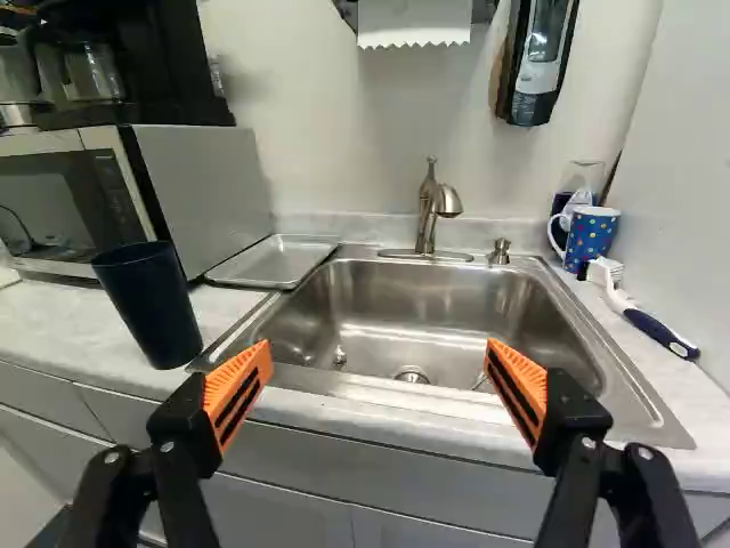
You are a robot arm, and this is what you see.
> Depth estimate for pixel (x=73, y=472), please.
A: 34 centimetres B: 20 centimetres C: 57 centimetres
C
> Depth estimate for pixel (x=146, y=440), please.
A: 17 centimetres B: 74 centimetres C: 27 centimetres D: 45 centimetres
D
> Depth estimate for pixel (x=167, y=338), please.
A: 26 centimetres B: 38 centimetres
B
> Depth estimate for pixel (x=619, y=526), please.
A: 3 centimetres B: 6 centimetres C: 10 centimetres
C
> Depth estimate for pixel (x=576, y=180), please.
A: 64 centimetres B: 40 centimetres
A
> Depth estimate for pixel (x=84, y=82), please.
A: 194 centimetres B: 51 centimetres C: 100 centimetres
B
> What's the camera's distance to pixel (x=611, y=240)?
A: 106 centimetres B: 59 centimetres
B
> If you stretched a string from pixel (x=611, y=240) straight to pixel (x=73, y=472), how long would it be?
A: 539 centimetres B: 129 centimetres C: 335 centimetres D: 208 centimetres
B
